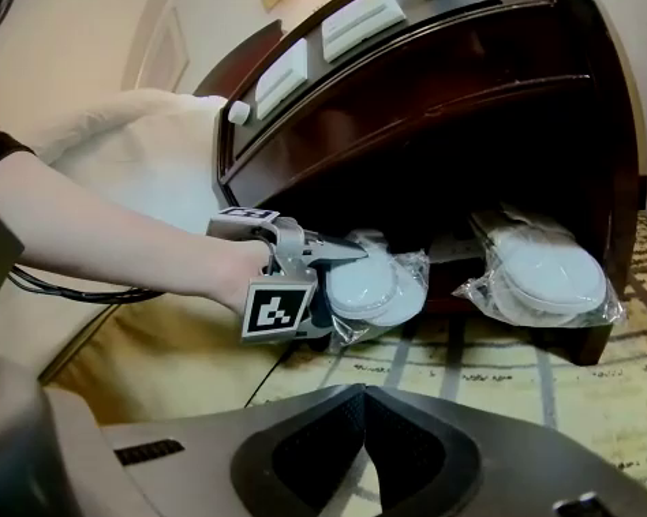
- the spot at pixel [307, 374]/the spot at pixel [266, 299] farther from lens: The spot at pixel [307, 374]
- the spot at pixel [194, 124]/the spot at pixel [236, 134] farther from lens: The spot at pixel [194, 124]
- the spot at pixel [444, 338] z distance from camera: 27.6 cm
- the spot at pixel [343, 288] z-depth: 23.7 cm
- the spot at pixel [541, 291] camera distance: 9.7 cm
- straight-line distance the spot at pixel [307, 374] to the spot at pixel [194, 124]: 53.3 cm
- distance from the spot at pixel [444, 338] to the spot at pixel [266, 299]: 28.0 cm
